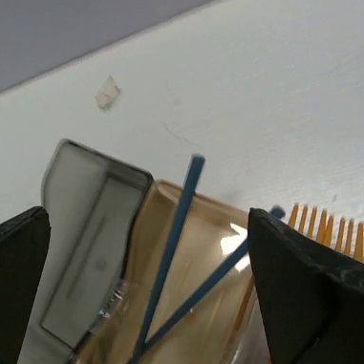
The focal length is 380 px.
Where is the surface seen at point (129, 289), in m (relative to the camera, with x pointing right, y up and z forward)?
(-0.036, -0.074, 0.256)

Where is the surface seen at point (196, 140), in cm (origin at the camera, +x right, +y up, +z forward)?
(1.1, 3.4, 30.6)

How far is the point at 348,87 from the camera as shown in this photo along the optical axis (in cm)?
28.0

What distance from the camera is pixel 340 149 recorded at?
0.892 feet

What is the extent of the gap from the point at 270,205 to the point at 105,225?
0.134 metres

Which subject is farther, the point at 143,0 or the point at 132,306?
the point at 143,0

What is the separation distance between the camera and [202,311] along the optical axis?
0.900 feet

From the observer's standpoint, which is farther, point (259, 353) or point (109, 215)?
point (109, 215)

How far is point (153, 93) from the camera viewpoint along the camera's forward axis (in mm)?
328

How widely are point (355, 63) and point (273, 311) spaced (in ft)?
0.761

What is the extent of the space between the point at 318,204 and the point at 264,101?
8.9 cm

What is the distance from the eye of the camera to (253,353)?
22.8 centimetres

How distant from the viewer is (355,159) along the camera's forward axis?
0.267 metres

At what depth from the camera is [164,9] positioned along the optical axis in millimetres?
328

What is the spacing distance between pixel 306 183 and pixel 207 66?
0.420ft

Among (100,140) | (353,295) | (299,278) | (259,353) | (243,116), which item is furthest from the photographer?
(100,140)

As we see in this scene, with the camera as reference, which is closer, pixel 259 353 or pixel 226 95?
pixel 259 353

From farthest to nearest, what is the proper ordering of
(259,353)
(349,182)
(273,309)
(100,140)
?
(100,140), (349,182), (259,353), (273,309)

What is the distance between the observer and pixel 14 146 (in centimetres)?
36.1

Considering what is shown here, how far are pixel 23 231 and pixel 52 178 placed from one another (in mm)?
157

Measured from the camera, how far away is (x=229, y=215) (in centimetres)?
28.6

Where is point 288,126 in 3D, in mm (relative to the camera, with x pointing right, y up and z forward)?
(80, 42, 287)

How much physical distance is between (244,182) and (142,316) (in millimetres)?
126
